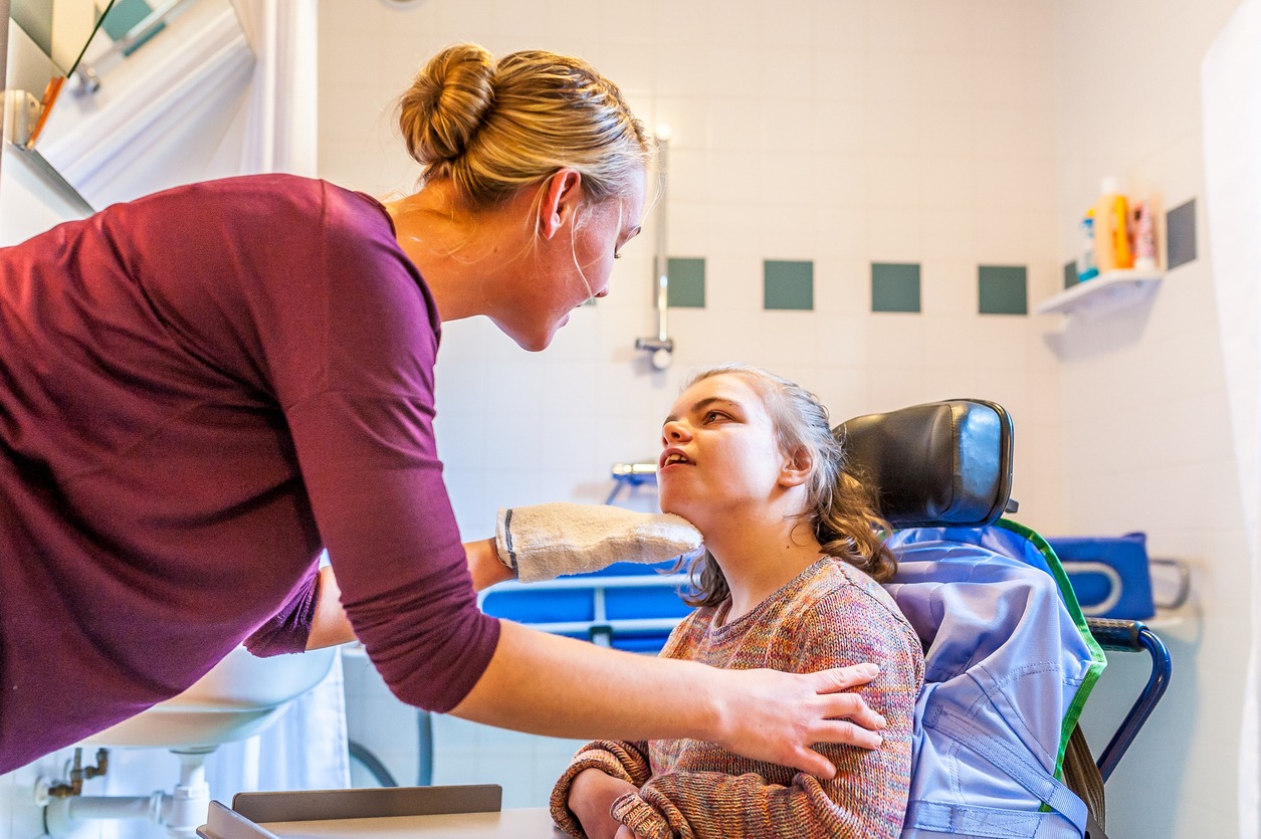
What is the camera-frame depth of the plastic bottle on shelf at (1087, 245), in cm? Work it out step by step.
Edge pixels: (1086, 211), (1090, 279)
Real size parallel to the image plane ≈ 19.5 cm
Size in pixels = √((1090 − 1086)² + (279 − 211)²) = 68 px
Focal length ≈ 1110 px
Depth = focal length × real size ÷ size in pixels = 1110 × 19.5 ÷ 68 = 318.3 cm
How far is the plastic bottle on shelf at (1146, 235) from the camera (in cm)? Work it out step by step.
Edge pixels: (1142, 200), (1146, 270)
Real size parallel to the image plane ≈ 18.7 cm
Size in pixels = √((1146 − 1142)² + (270 − 200)²) = 70 px
Depth = focal length × real size ÷ size in pixels = 1110 × 18.7 ÷ 70 = 296.5 cm
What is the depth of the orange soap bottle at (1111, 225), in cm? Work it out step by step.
Edge pixels: (1108, 177), (1115, 269)
Real size parallel to the image plane ≈ 25.1 cm
Size in pixels = √((1115 − 1108)² + (269 − 177)²) = 92 px
Depth = focal length × real size ÷ size in pixels = 1110 × 25.1 ÷ 92 = 302.8 cm
